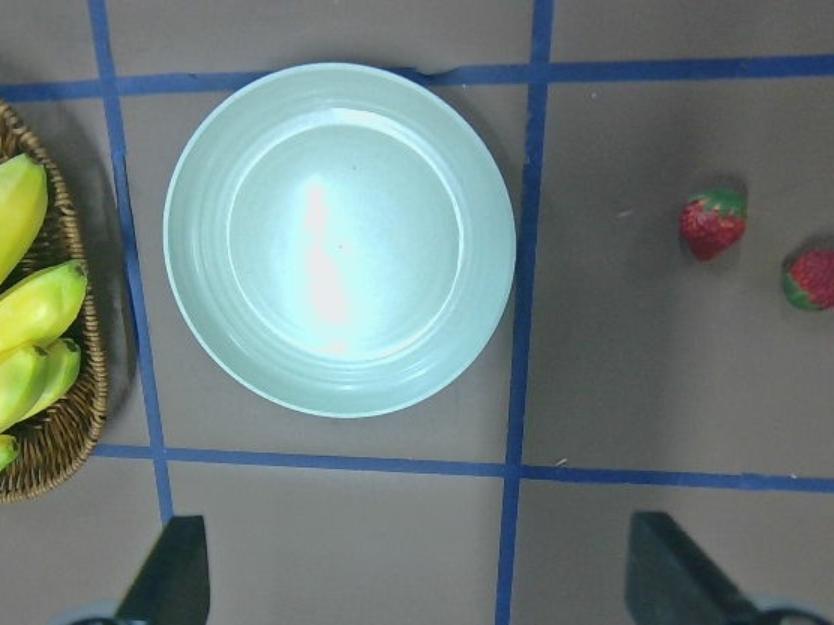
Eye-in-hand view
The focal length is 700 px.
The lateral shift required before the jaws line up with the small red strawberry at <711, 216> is 0.157 m right.
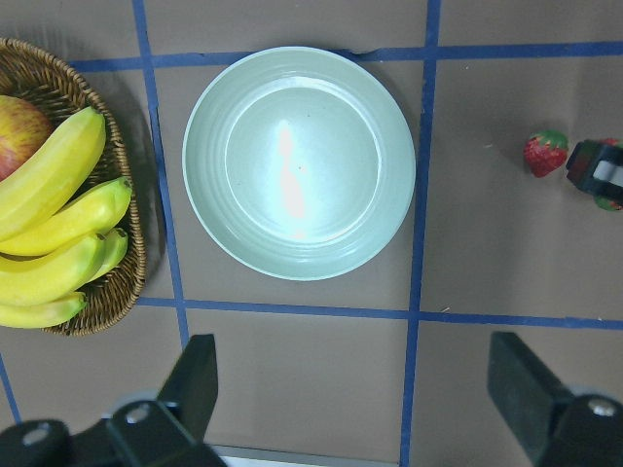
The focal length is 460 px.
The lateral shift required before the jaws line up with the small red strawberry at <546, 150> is 0.156 m right.
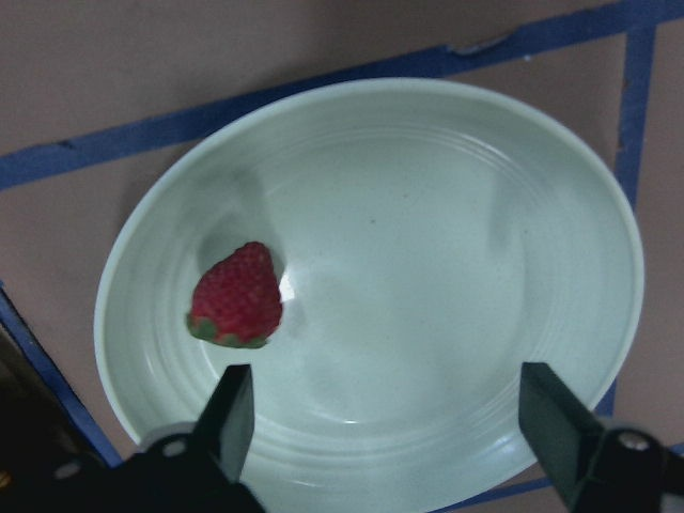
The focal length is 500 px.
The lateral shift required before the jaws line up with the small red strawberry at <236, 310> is 0.048 m left.
